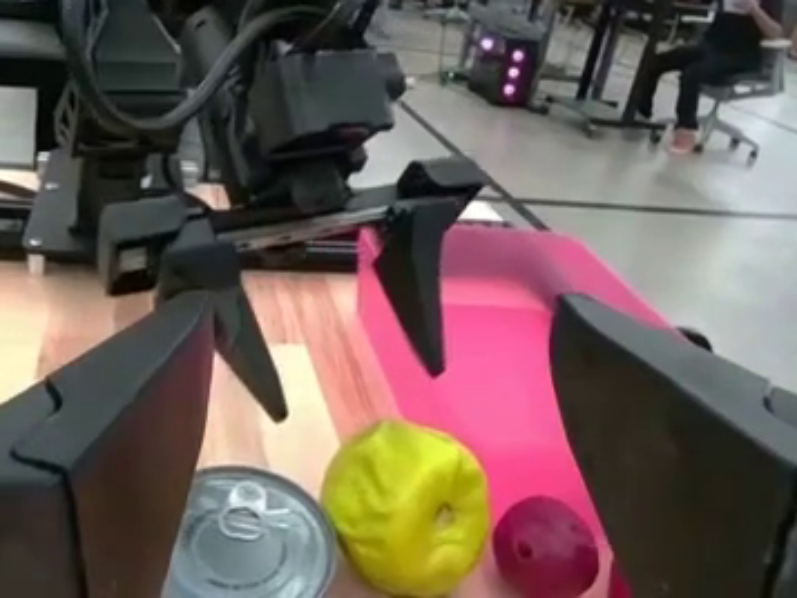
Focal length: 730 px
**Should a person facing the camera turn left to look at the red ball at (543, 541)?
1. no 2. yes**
2.

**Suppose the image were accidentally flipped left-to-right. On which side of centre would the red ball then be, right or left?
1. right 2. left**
2.

